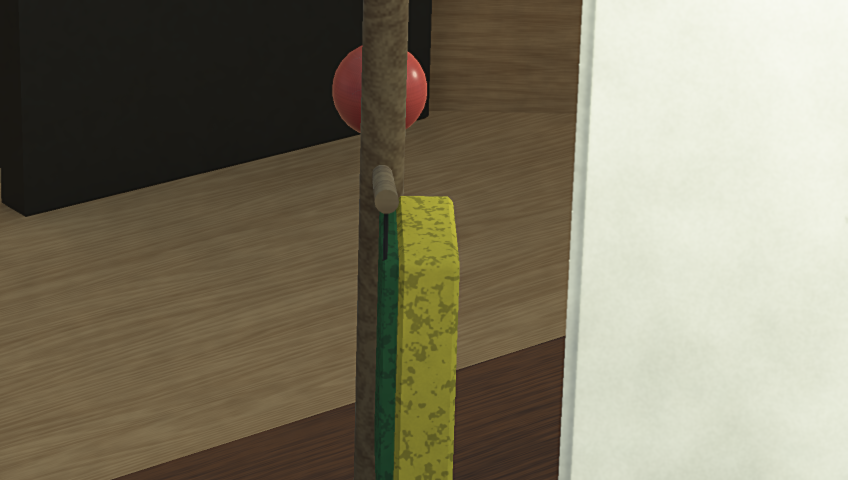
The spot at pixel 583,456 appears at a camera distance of 2 ft.
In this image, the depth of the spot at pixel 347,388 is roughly 10 ft.
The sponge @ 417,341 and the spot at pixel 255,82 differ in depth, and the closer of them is the sponge @ 417,341.
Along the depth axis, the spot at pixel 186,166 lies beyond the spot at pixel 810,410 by 10 ft.
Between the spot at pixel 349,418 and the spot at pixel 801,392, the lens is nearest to the spot at pixel 801,392.
